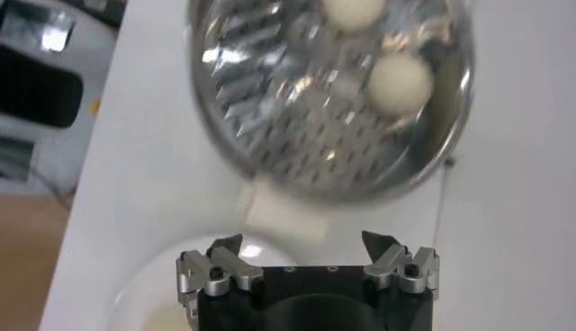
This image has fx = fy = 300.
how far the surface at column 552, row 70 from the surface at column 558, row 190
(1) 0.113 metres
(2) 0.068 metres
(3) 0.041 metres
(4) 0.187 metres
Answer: (4)
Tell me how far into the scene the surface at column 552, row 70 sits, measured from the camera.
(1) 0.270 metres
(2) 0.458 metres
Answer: (2)
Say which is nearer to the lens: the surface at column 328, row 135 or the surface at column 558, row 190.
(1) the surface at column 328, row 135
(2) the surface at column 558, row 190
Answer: (1)
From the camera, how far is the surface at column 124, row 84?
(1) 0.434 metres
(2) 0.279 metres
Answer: (1)
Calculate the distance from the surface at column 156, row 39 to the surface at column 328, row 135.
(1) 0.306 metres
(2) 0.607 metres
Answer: (1)
